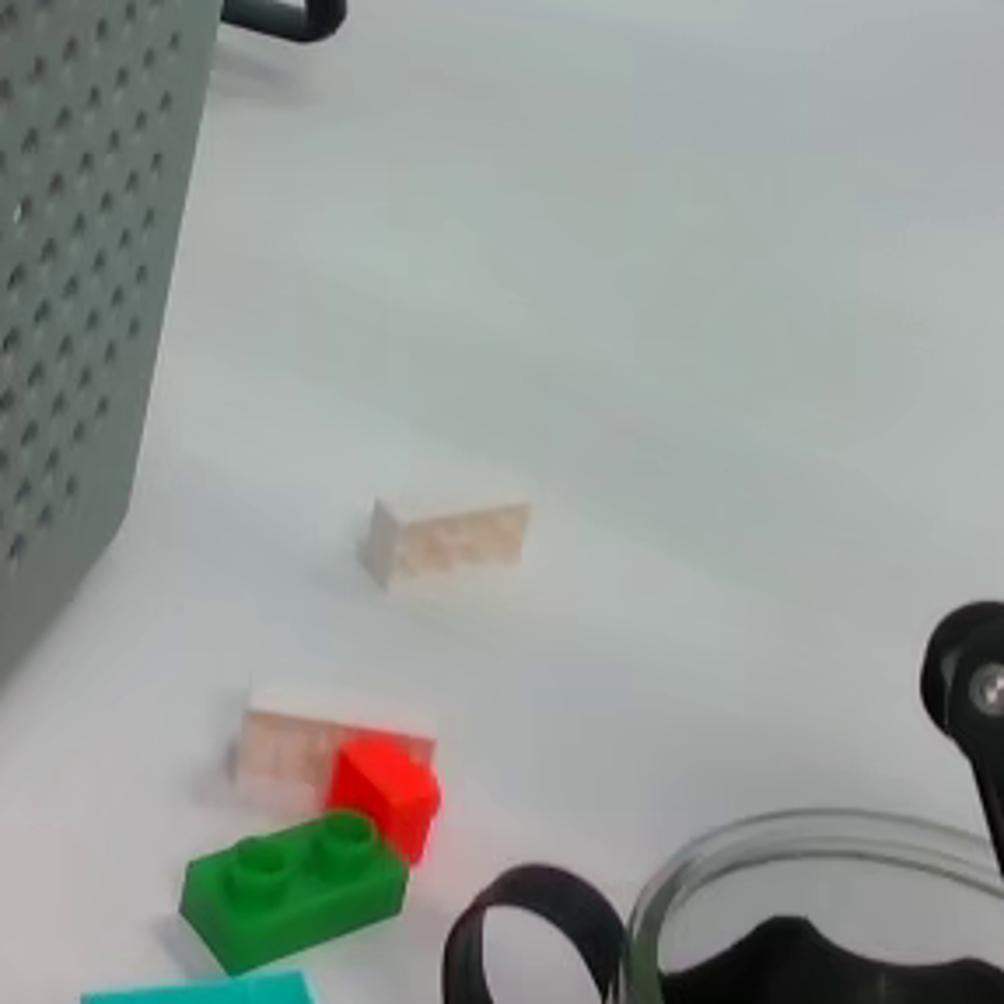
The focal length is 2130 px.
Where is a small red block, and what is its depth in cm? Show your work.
Pixel: (383, 785)
Edge pixels: (335, 758), (432, 822)
Size in the image = √((432 − 335)² + (822 − 758)²) = 116 px
Real size ≈ 1.8 cm
Depth = focal length × real size / size in the image = 2130 × 1.8 / 116 = 33.1 cm
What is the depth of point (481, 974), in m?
0.301
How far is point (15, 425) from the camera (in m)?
0.309
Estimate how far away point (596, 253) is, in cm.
56.0
